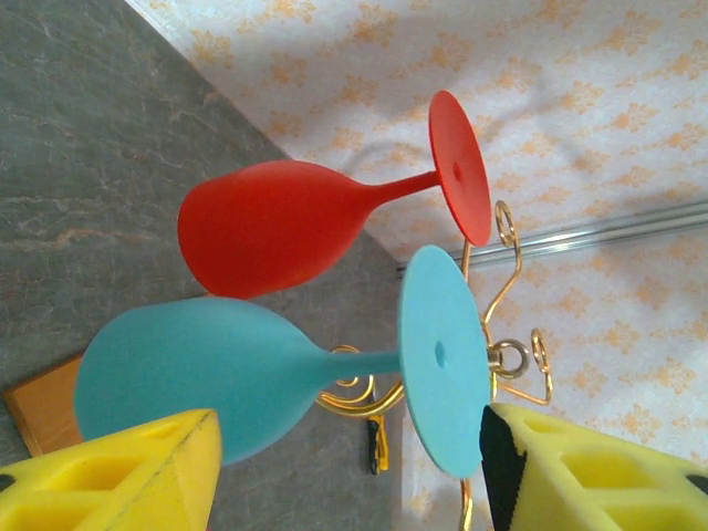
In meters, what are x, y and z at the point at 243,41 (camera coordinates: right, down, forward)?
(-0.124, -0.267, 0.513)

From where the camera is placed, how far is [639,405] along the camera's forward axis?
701 mm

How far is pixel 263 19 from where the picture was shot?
48.7cm

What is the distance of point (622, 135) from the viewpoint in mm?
615

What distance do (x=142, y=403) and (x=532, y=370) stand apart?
77.6cm

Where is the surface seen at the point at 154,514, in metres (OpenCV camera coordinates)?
(-0.029, 0.037, 0.064)

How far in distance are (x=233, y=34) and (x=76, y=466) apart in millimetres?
539

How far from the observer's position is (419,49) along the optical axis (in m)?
0.513

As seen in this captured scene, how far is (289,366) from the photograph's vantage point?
168 mm

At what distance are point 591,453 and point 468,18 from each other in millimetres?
514

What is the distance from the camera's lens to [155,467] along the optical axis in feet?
0.219

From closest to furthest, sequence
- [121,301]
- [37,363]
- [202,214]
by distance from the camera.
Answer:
[202,214]
[37,363]
[121,301]

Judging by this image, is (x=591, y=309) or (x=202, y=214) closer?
(x=202, y=214)

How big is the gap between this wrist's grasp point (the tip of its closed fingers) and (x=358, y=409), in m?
0.218

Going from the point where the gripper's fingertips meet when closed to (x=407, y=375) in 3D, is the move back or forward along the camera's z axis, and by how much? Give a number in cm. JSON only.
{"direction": "forward", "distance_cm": 2.6}

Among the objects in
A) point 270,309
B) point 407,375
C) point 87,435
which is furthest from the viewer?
point 270,309

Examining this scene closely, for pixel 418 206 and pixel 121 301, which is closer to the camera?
pixel 121 301

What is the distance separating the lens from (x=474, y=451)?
0.141 meters

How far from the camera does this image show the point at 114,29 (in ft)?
1.486

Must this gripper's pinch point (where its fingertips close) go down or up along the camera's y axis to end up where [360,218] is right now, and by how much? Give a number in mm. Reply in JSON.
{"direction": "up", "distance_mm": 61}

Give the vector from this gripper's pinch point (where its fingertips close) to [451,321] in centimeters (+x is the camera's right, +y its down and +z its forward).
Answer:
(3.5, -1.5, 6.0)

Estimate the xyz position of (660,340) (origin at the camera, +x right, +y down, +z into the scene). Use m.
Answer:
(0.522, 0.123, 0.720)

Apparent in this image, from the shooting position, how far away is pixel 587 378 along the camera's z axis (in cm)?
75.5

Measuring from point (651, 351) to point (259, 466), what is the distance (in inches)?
25.72

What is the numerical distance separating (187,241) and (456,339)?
17.5cm

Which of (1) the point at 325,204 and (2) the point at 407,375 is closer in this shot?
(2) the point at 407,375

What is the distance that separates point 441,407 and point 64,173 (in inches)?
15.58
